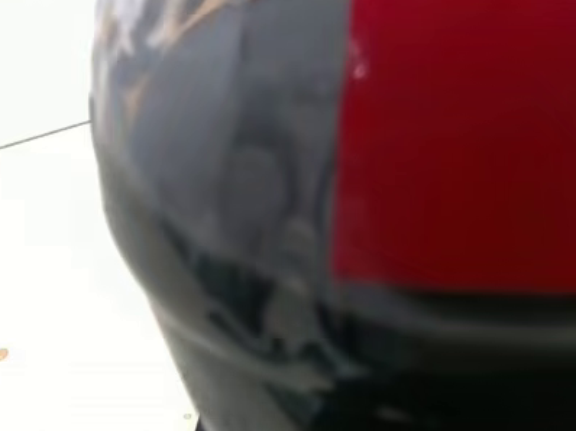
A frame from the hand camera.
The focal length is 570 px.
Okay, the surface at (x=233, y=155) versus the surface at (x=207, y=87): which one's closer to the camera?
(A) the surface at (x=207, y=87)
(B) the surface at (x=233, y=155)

B

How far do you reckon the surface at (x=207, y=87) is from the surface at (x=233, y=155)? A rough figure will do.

1 inch.

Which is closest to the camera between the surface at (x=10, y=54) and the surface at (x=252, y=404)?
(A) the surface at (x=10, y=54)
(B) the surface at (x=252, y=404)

B

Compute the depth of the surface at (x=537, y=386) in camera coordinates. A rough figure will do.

3 inches.

